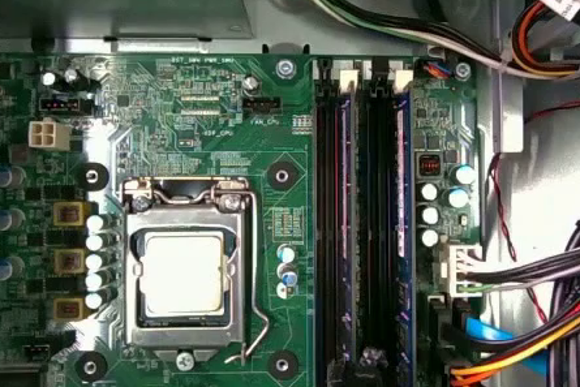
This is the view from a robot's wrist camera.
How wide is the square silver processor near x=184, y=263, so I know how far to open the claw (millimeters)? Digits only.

32

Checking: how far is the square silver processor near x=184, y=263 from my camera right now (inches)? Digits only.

7.9

